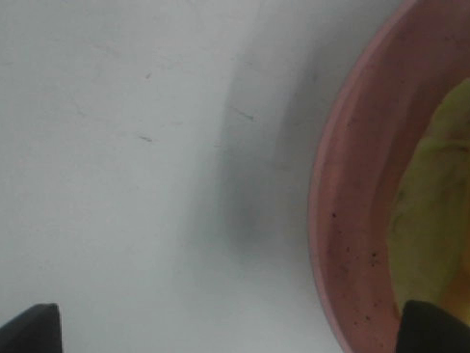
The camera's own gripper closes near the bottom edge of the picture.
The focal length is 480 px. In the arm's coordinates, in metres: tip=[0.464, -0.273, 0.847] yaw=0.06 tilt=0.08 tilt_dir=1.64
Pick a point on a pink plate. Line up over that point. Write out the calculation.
Pink plate: pixel (437, 42)
Going straight down, the gripper lands at: (224, 223)
Offset right in the picture ≈ 0.086 m
Offset up in the picture ≈ 0.076 m
Picture right, in the arm's axes = (cos(yaw), sin(yaw)) = (cos(0.06), sin(0.06)) = (0.998, 0.060)
Picture up, in the arm's axes = (-sin(yaw), cos(yaw)) = (-0.060, 0.998)
Move = offset right * picture right + offset up * picture up = 0.086 * (0.998, 0.060) + 0.076 * (-0.060, 0.998) = (0.081, 0.081) m
Goal = tip + move = (0.464, -0.273) + (0.081, 0.081) = (0.545, -0.192) m
Distance to move = sqrt(0.081^2 + 0.081^2) = 0.115 m
Lined up to begin with (within 0.02 m)? 0.115 >= 0.02, so no
